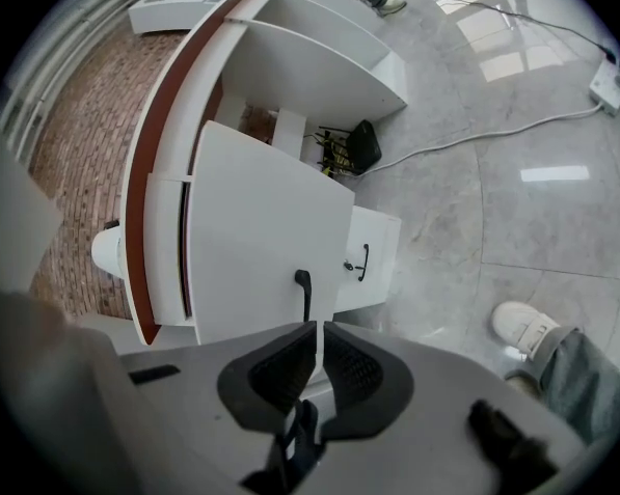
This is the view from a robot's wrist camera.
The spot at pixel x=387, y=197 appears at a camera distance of 57.4 centimeters.
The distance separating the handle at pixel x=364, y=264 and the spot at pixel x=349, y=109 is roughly 71.5 centimeters.
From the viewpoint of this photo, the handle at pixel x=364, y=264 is 46.0 centimeters away.
